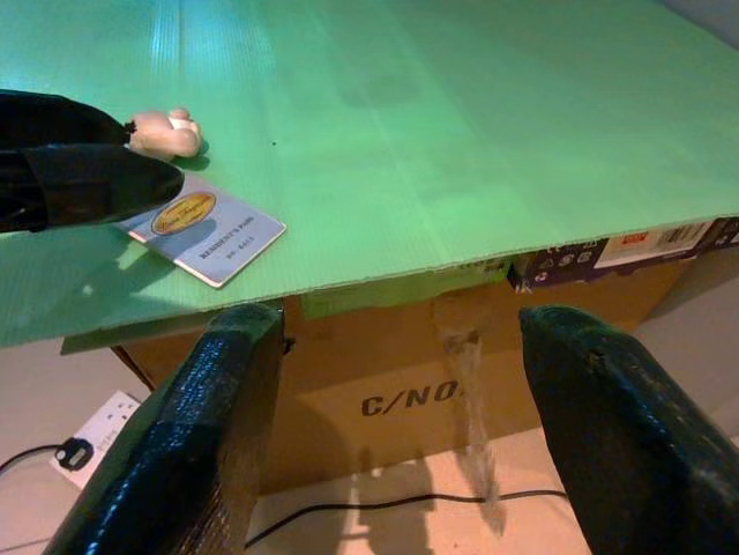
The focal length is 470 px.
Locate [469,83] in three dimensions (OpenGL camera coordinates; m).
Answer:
(0.069, 0.138, -0.328)

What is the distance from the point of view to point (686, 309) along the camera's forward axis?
476mm

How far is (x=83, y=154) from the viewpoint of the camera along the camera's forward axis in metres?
0.145

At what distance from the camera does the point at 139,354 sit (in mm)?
339

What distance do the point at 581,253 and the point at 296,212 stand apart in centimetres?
14.9

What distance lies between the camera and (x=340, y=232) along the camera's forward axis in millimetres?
227

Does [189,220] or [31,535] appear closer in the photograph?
[189,220]

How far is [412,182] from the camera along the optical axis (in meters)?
0.254

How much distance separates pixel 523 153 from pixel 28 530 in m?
0.790

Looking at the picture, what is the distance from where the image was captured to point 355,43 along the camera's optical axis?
0.364m

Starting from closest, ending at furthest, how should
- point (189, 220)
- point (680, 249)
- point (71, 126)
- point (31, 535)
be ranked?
1. point (71, 126)
2. point (189, 220)
3. point (680, 249)
4. point (31, 535)

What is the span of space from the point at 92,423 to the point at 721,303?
0.819m

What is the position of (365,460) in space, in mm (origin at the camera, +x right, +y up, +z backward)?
(-10, -260, -662)

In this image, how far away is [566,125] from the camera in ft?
0.974

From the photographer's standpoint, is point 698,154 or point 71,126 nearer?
point 71,126

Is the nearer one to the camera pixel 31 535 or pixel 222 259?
pixel 222 259

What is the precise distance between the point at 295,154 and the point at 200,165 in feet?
0.174

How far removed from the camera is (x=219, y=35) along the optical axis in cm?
36.9

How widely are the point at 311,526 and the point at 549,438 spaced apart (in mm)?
663

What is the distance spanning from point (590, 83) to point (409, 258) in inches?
8.87

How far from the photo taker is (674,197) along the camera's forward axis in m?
0.254

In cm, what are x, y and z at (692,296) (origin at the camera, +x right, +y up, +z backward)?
(32.1, -1.8, -46.6)

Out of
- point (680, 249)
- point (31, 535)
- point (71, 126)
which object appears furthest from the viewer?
point (31, 535)
